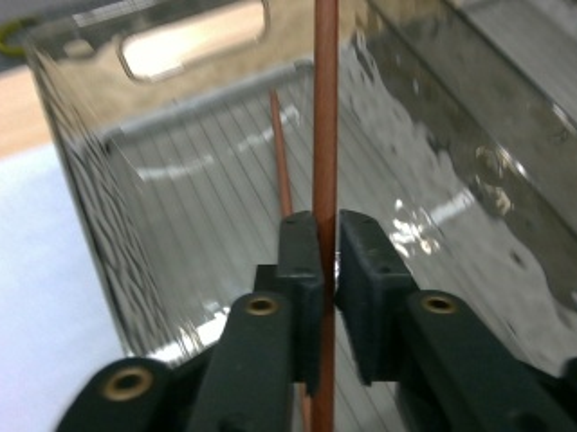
Question: Estimate the camera's range to the surface at (496,58). Tell me briefly.
Answer: 17.5cm.

Question: how far away is the surface at (379,101) from the camera in this shot
Tell me briefly.
Answer: Estimated at 21.6cm.

Question: Report the point-to-point distance between the surface at (379,101) and the surface at (274,150). Tell me briefly.
Answer: Estimated: 6.7cm.

Question: Hey, which is nearer the camera, the surface at (274,150) or the surface at (422,89)? Tell me briefly.
Answer: Pretty sure it's the surface at (422,89).

Question: What's the distance from my viewpoint to the surface at (145,155)? Tell me briefly.
Answer: 23.5cm, roughly.

Question: how far away is the surface at (67,278) from the surface at (422,89)
Tell me briefly.
Answer: My estimate is 20.2cm.

Question: What's the camera depth reading for the surface at (67,278)? Tell me briefly.
Answer: The depth is 20.6cm.

Question: Straight-line distance, the surface at (145,155) to the surface at (496,58)? Tell me briefly.
Answer: Somewhere around 19.3cm.

